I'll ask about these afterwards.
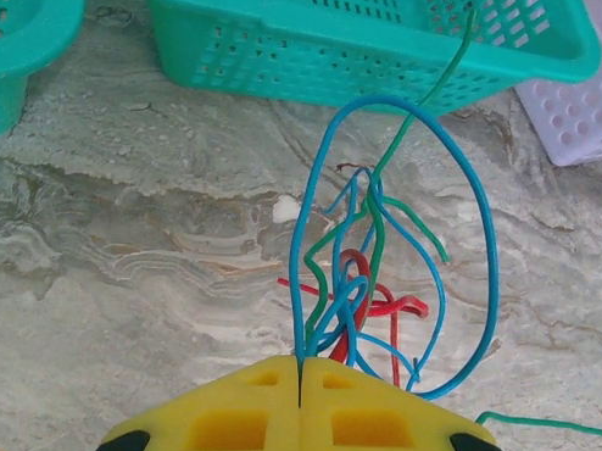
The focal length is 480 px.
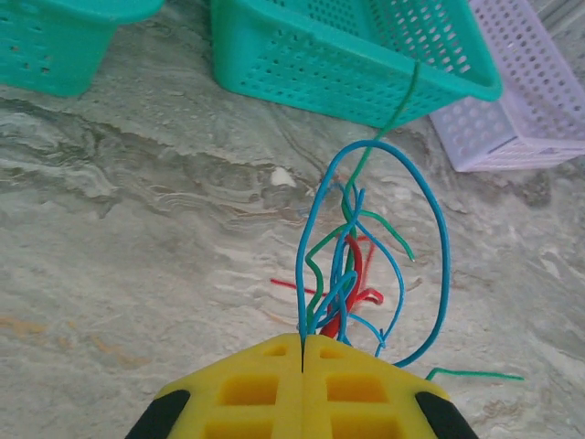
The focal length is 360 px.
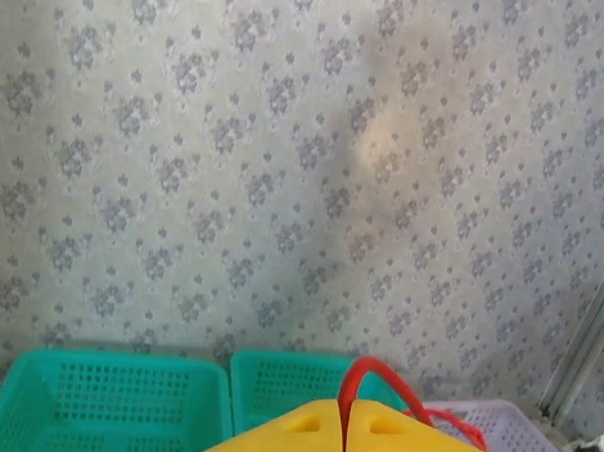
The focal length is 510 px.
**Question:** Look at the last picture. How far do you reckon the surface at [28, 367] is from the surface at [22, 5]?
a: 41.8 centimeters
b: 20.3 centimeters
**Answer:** a

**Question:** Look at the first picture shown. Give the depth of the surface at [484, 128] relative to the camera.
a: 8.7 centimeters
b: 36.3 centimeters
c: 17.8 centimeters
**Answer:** b

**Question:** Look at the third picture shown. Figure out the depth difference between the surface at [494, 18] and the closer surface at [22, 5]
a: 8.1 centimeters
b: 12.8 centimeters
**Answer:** b

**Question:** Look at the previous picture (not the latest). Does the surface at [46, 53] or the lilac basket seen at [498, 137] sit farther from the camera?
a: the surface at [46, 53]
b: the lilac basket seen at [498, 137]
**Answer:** b

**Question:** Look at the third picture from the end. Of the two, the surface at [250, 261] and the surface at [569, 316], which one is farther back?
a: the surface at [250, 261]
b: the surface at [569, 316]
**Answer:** b

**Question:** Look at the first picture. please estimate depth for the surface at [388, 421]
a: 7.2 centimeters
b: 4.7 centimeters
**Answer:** a

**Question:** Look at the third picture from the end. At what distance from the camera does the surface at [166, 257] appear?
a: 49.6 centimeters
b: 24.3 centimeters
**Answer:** b

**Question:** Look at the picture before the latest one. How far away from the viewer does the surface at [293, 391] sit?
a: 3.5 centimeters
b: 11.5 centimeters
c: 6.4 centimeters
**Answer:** c

